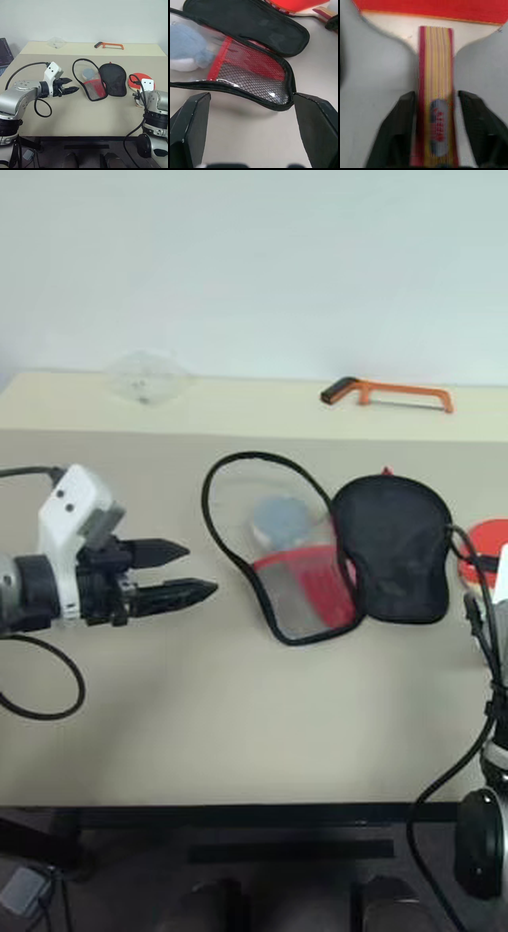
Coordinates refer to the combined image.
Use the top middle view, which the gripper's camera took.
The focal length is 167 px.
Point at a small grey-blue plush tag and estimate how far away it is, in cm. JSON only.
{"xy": [179, 48], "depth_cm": 21.4}
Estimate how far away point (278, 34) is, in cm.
30.7
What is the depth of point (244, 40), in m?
0.258
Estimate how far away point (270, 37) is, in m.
0.300
